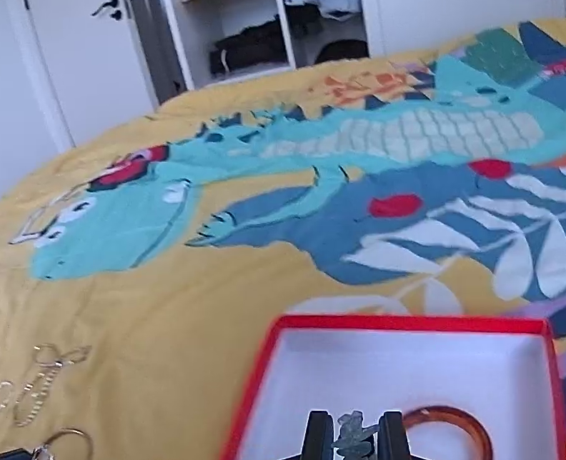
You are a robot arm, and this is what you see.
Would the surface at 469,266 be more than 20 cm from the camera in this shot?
Yes.

